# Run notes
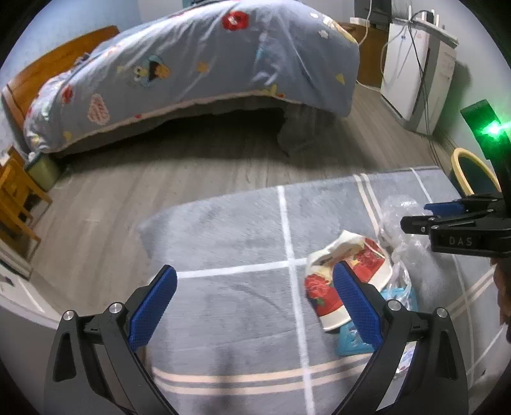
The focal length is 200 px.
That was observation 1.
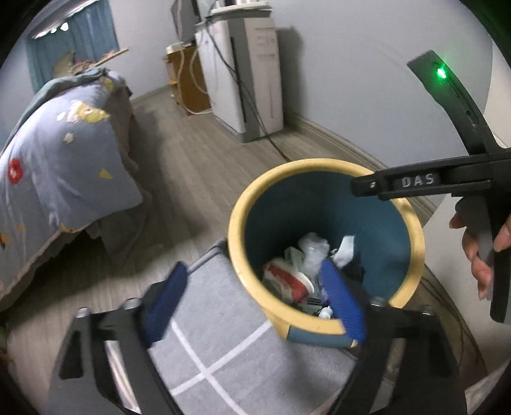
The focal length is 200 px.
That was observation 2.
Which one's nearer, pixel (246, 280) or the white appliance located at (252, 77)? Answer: pixel (246, 280)
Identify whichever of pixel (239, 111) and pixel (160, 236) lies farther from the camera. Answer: pixel (239, 111)
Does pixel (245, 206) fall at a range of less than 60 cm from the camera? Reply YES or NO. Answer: YES
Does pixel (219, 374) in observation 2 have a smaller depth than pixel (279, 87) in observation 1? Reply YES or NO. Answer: YES
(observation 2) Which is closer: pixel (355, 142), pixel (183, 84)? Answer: pixel (355, 142)
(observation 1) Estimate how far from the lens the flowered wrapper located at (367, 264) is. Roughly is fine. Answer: ~17 cm
